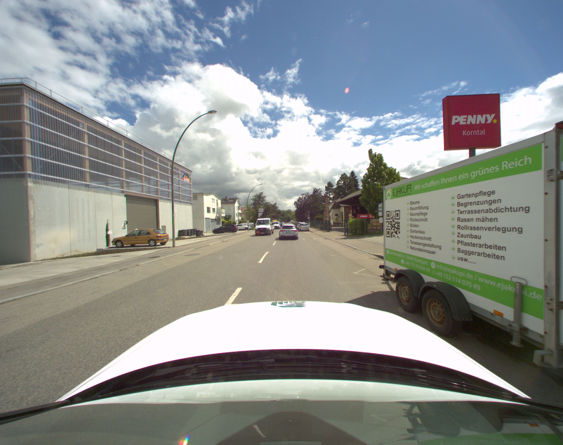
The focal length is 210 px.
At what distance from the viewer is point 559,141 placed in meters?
1.88

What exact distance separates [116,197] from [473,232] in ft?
96.2

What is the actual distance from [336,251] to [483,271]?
28.7ft

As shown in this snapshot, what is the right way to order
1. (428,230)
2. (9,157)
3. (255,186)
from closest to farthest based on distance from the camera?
(428,230), (9,157), (255,186)

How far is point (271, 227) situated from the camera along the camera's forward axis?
29.4m

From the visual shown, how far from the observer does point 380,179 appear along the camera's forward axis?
2097 centimetres

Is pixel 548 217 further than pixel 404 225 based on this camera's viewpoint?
No

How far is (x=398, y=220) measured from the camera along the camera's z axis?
4130mm

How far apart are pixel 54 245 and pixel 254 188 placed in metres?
32.3

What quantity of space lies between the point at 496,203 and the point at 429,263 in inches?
52.6

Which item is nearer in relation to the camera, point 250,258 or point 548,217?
point 548,217

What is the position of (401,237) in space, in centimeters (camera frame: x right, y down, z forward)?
(224, 31, 407)

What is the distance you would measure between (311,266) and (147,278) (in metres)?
5.20

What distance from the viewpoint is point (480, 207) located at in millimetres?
2436

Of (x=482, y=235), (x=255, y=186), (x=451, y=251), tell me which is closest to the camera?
(x=482, y=235)

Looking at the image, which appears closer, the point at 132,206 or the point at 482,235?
the point at 482,235

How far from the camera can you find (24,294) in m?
5.24

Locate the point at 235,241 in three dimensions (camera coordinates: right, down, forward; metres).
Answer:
(-4.78, 1.88, 20.31)

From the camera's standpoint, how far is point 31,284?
636 centimetres

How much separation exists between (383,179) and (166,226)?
3065 cm

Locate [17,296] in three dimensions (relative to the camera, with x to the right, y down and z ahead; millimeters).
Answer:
(-6606, 1817, 5194)

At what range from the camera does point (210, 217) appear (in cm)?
5562

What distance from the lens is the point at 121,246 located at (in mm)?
16419
